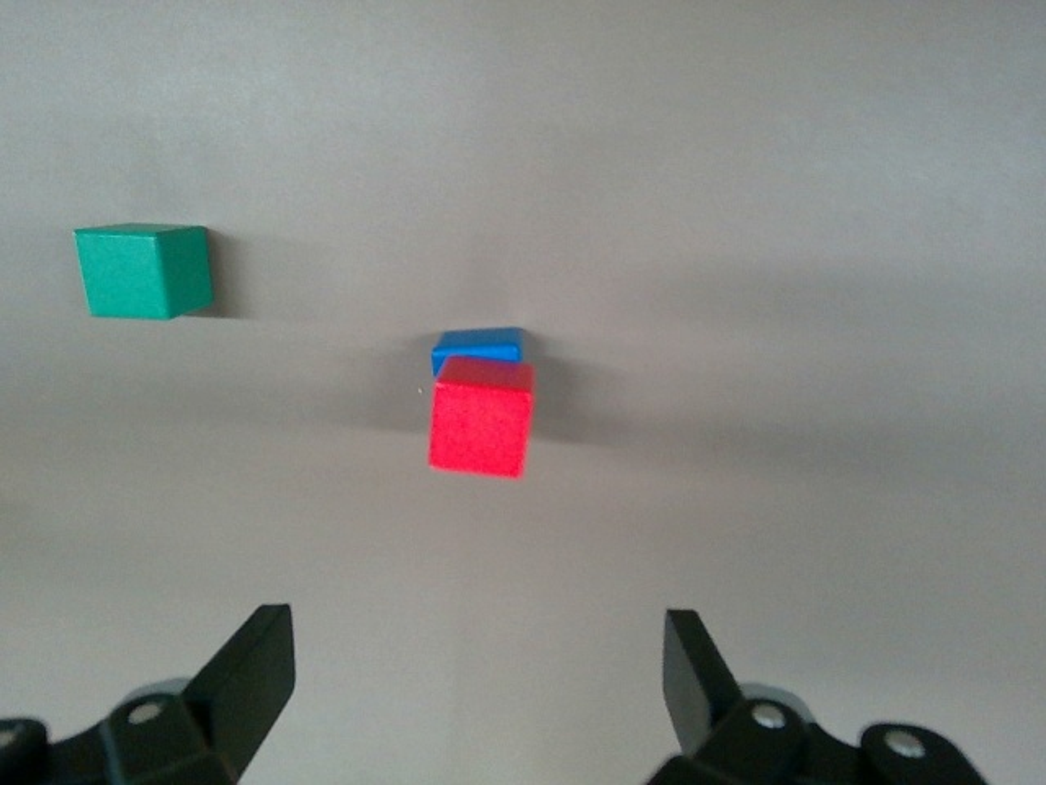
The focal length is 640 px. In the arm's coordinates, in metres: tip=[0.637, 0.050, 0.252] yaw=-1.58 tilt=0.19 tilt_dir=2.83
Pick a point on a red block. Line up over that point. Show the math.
Red block: pixel (484, 396)
Where the gripper would land: (520, 417)
Error right in the picture ≈ -0.018 m
Error up in the picture ≈ 0.012 m
Picture right, in the arm's axes = (cos(yaw), sin(yaw)) = (cos(-1.58), sin(-1.58)) = (-0.009, -1.000)
Picture up, in the arm's axes = (-sin(yaw), cos(yaw)) = (1.000, -0.009)
Move = error right × picture right + error up × picture up = -0.018 × (-0.009, -1.000) + 0.012 × (1.000, -0.009) = (0.012, 0.018) m
Target = tip + move = (0.637, 0.050) + (0.012, 0.018) = (0.649, 0.068) m
Distance to move = √(0.012² + 0.018²) = 0.022 m
Already lined up (within 0.02 m)? 0.022 ≥ 0.02, so no
